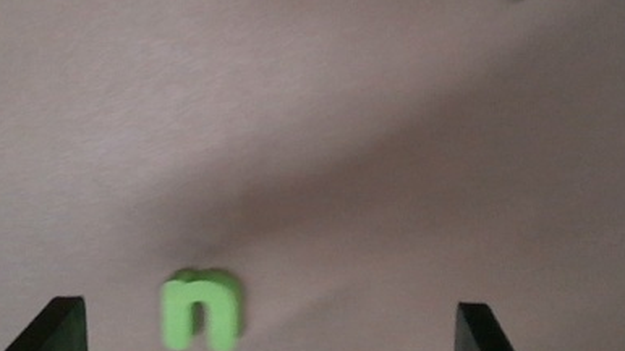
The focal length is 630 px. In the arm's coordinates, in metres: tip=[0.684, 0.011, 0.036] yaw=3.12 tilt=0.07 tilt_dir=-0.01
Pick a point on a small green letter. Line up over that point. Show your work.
Small green letter: at (199, 298)
Going straight down, the gripper lands at: (287, 278)
Gap right in the image ≈ -0.028 m
Gap up in the image ≈ -0.005 m
Image right, in the arm's axes = (cos(yaw), sin(yaw)) = (cos(3.12), sin(3.12)) = (-1.000, 0.022)
Image up, in the arm's axes = (-sin(yaw), cos(yaw)) = (-0.022, -1.000)
Move = gap right × image right + gap up × image up = -0.028 × (-1.000, 0.022) + (-0.005) × (-0.022, -1.000) = (0.028, 0.004) m
New position = tip + move = (0.684, 0.011) + (0.028, 0.004) = (0.712, 0.015) m
Distance to move = √(0.028² + 0.004²) = 0.028 m
Already lined up (within 0.02 m)? 0.028 ≥ 0.02, so no
